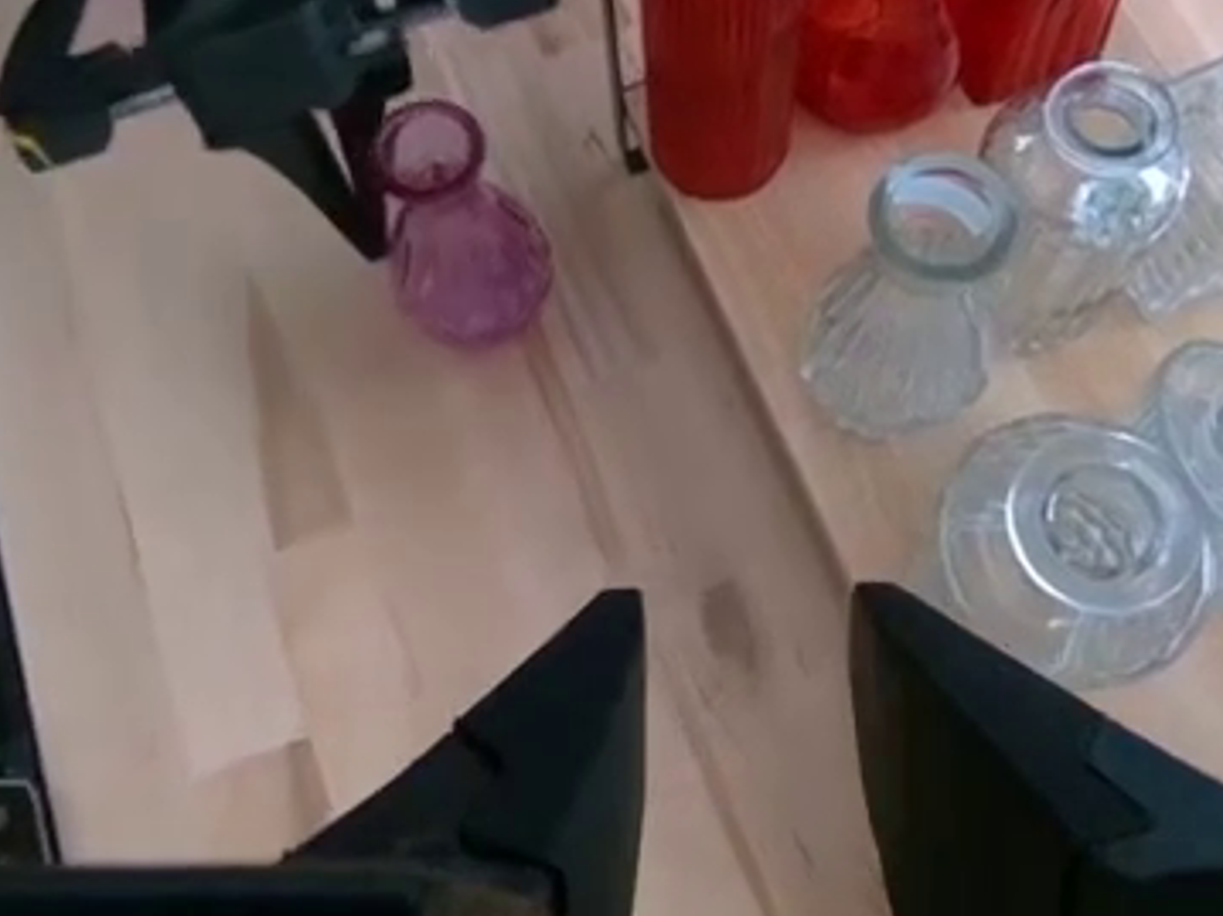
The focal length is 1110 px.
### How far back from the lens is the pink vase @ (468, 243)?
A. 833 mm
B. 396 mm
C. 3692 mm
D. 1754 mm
B.

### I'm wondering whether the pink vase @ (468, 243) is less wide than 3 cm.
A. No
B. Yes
A.

